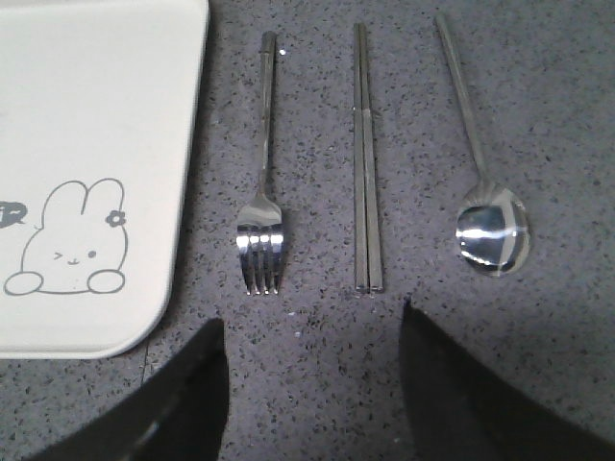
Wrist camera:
In the left-right direction, the spoon is displaced from the claw by 9.3 cm right.
Compared with the fingertips, the fork sits off to the side by 2.7 cm left.
In the pointing direction, the distance still to close between the jaws and the fork is 13.1 cm.
Measured along the approach axis, the fingertips are short of the spoon by 12.9 cm.
